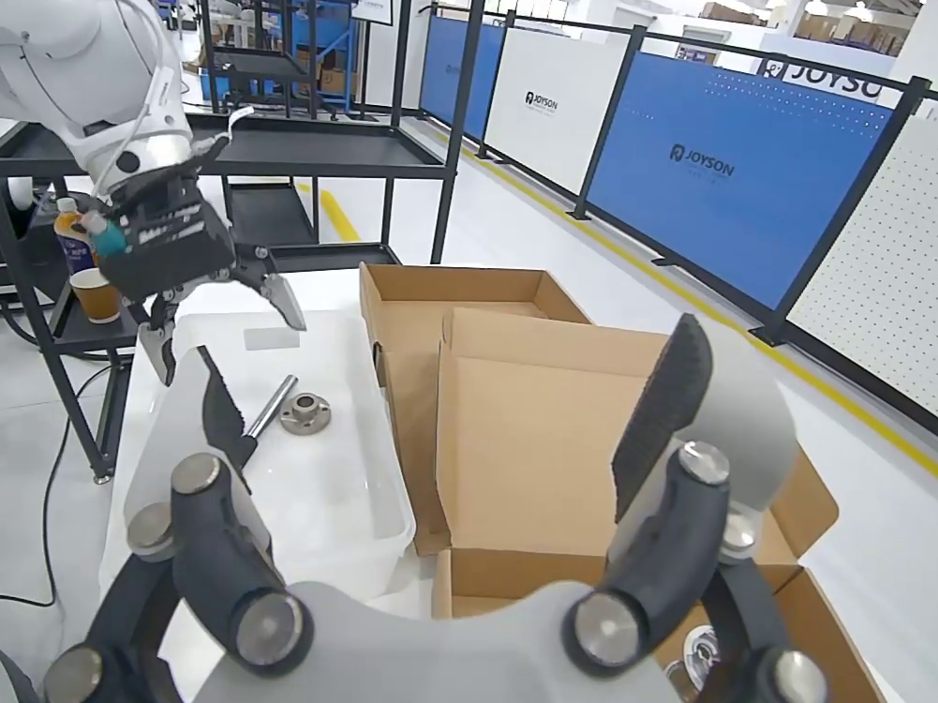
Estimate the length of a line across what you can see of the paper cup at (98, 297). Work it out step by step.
Physical size ≈ 13.3 cm
Endpoints: (84, 270), (111, 320)
Size in pixels = sqrt((111 - 84)^2 + (320 - 270)^2) = 57 px
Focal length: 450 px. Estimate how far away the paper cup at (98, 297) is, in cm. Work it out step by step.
Distance = focal length * physical size / size in pixels = 450 * 13.3 / 57 = 105.0 cm
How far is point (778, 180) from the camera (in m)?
1.917
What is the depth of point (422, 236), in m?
2.309
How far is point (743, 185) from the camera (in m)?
2.053
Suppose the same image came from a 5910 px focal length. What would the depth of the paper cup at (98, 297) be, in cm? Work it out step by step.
Distance = focal length * physical size / size in pixels = 5910 * 13.3 / 57 = 1379.0 cm
